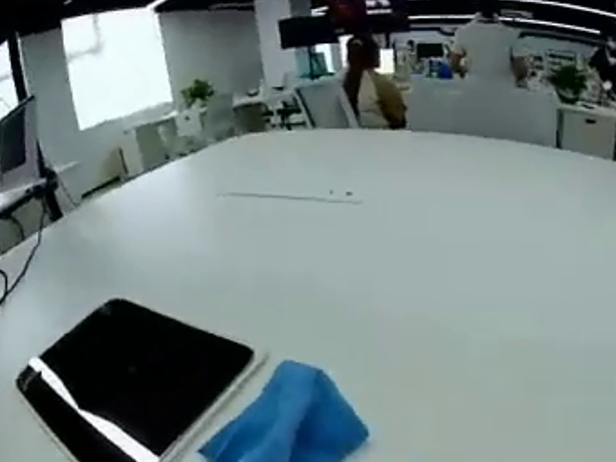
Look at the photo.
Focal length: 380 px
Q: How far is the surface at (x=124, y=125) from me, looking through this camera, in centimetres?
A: 428.8 centimetres
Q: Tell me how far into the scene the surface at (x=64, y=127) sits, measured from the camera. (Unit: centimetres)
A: 369.1 centimetres
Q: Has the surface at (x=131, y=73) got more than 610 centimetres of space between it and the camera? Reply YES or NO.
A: NO
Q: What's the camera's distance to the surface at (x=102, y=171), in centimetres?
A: 416.9 centimetres
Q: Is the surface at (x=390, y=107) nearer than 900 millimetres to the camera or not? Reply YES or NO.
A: NO
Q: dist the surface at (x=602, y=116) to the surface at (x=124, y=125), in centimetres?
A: 484.9 centimetres
